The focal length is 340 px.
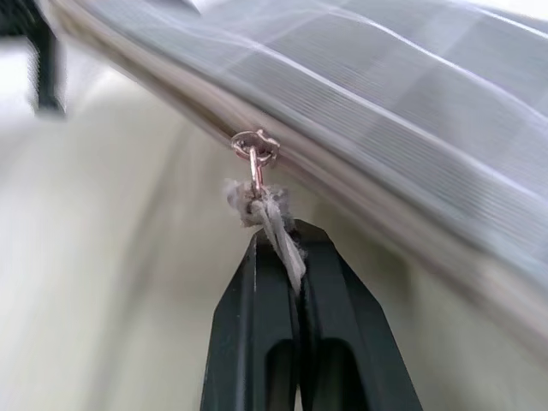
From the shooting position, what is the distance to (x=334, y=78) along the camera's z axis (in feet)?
0.296

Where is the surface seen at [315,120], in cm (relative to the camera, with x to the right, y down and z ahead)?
(1.1, -2.1, 8.1)

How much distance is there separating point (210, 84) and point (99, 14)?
49mm

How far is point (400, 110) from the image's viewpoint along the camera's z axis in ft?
0.278

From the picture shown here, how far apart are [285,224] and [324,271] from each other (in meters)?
0.015

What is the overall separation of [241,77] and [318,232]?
46mm

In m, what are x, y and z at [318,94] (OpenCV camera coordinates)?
(0.013, -0.028, 0.086)

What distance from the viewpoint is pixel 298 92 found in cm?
8.7

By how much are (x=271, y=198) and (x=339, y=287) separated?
0.025m

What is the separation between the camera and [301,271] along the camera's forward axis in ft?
0.221

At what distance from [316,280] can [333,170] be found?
0.082ft

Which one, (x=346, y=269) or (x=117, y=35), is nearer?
(x=346, y=269)

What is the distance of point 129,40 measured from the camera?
0.096 metres

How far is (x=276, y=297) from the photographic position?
2.45 inches

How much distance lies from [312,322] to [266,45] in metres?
0.078

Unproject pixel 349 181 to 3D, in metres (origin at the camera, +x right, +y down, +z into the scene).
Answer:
(0.018, -0.005, 0.074)

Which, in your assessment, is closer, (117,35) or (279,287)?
(279,287)

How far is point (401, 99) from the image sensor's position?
3.44 inches

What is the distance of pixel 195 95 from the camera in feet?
0.282

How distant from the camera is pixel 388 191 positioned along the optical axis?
7.1 cm
